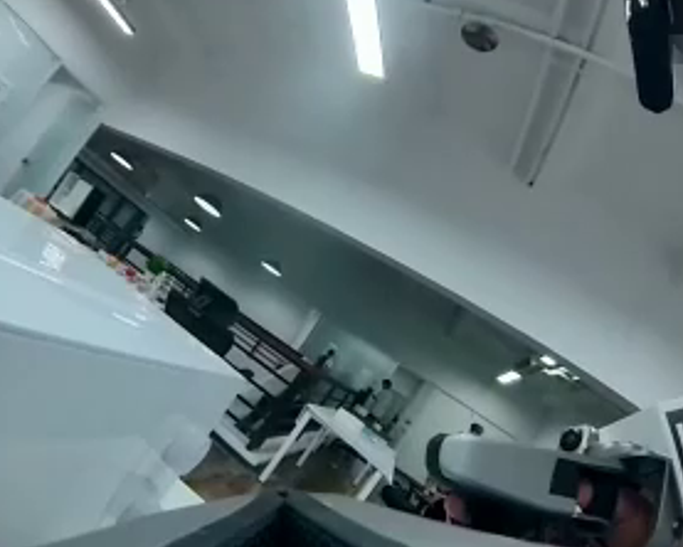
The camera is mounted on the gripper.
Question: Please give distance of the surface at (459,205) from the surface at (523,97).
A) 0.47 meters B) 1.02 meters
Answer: B) 1.02 meters

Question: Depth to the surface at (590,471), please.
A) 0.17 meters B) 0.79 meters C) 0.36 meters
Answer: A) 0.17 meters

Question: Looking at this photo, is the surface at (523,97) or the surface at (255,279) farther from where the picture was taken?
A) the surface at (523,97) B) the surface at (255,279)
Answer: B) the surface at (255,279)

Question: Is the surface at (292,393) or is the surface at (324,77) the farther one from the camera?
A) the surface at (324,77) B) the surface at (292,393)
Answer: A) the surface at (324,77)

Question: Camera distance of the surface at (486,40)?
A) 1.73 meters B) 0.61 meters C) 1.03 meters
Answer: A) 1.73 meters

